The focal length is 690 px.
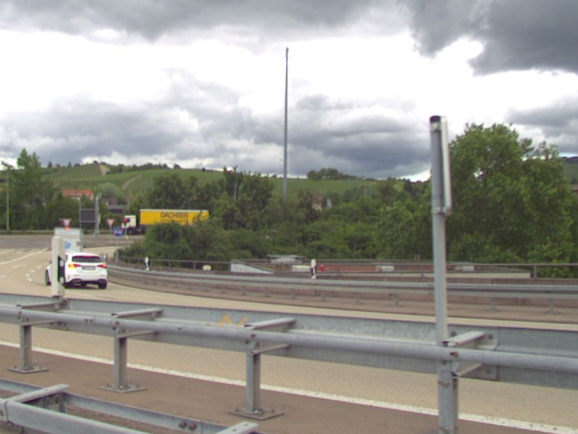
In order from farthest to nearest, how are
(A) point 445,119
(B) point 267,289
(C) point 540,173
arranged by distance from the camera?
(C) point 540,173 → (B) point 267,289 → (A) point 445,119

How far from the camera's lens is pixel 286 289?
21611 millimetres

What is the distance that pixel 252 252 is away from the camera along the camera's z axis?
78.6 m

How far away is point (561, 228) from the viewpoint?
2445 inches

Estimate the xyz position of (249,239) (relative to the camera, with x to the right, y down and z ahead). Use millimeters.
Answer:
(-4658, 2500, 79059)

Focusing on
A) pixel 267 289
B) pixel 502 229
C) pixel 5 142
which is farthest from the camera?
pixel 502 229

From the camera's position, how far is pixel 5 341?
27.9 ft

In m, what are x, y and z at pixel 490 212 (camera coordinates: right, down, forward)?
(17.59, -0.30, 64.63)

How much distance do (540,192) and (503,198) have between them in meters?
3.20

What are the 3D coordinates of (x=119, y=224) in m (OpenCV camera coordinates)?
(-11.72, 0.51, 46.46)

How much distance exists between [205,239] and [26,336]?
6043cm

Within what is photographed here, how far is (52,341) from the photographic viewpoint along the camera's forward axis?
28.5 feet

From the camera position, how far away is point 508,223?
62.1m

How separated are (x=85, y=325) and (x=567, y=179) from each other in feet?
204

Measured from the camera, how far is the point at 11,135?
6.17m

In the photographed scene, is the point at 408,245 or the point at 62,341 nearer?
the point at 62,341

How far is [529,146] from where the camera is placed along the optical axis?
210 ft

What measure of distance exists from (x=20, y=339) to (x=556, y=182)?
60.3 metres

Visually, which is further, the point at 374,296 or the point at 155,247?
the point at 155,247

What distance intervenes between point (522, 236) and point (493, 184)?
41.3 feet

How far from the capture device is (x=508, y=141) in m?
62.8

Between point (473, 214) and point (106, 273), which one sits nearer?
point (106, 273)

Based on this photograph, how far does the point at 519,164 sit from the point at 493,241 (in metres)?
14.0
